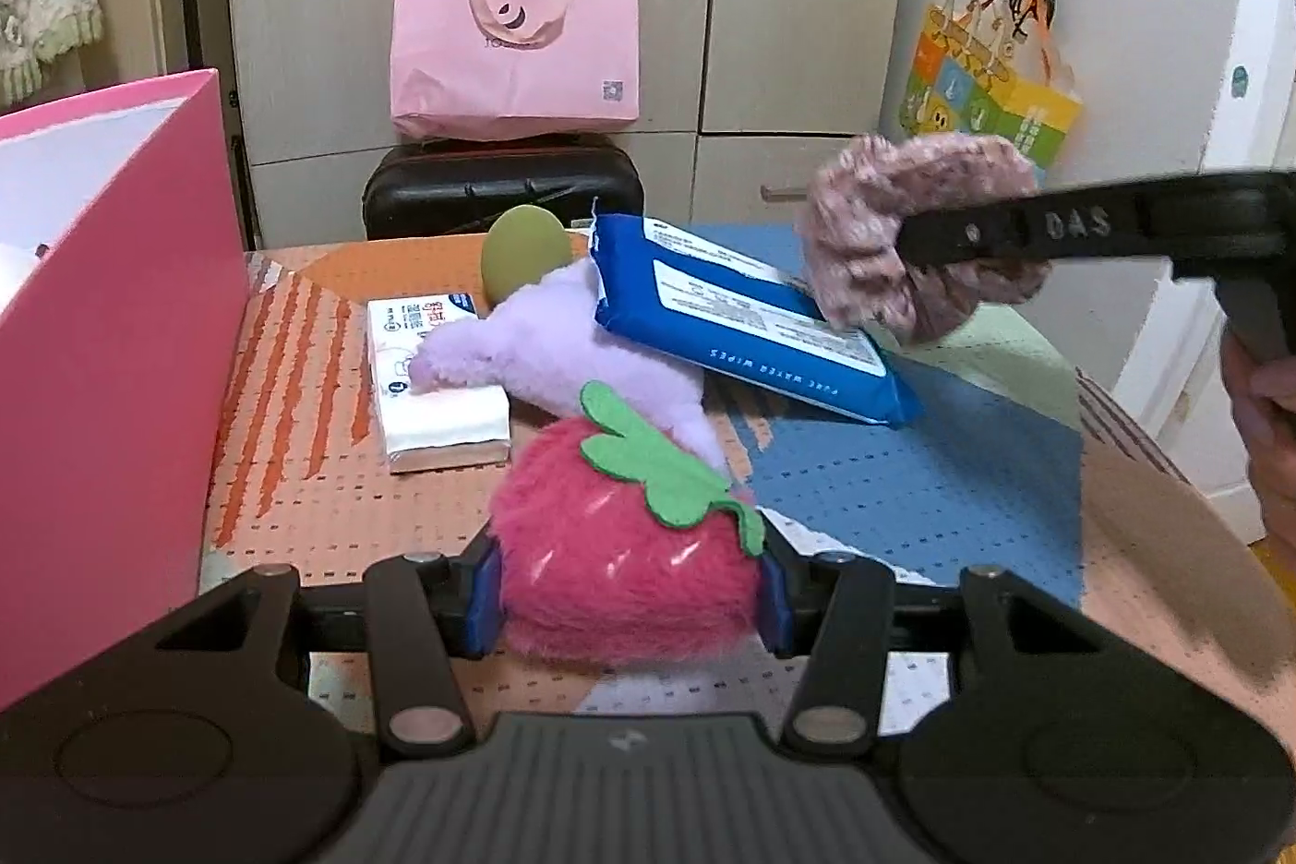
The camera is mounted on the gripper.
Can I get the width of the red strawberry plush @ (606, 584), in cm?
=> 5.4
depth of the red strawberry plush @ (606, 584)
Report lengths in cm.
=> 12.4
